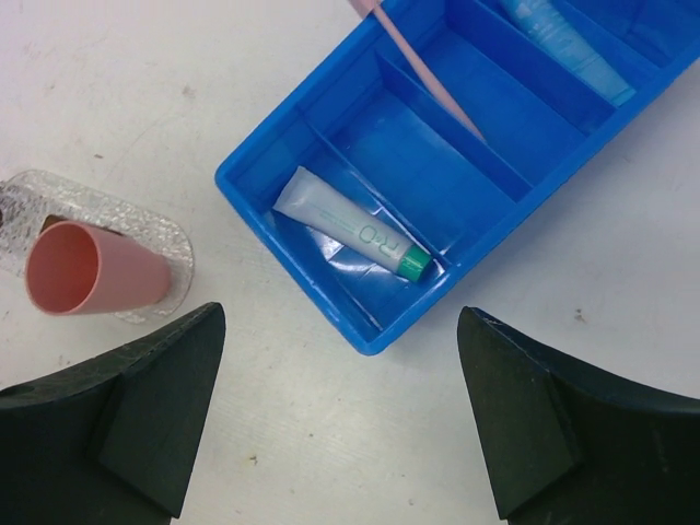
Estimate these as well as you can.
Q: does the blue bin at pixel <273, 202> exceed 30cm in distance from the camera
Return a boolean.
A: true
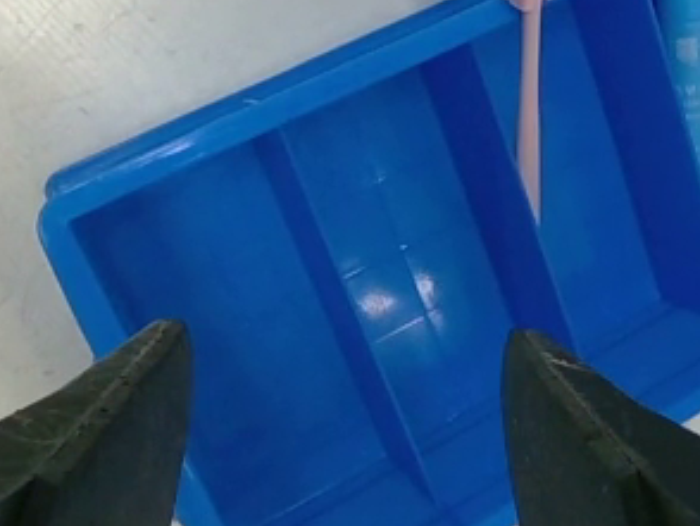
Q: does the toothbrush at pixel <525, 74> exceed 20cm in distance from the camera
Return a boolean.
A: true
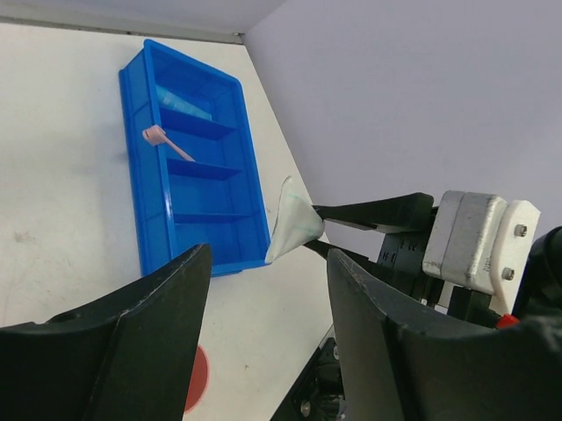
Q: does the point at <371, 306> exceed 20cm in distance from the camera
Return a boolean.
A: false
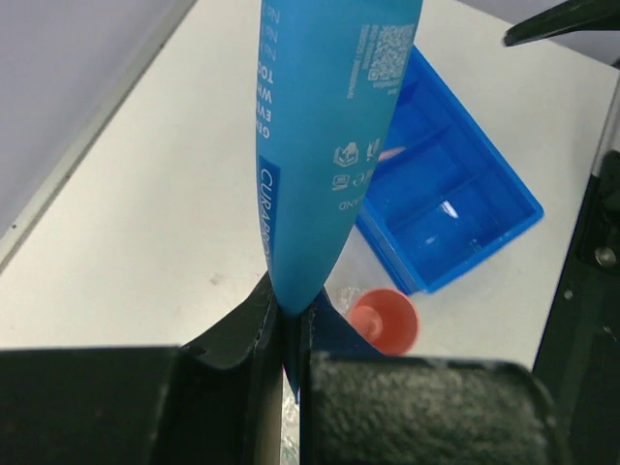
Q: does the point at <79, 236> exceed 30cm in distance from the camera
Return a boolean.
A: true
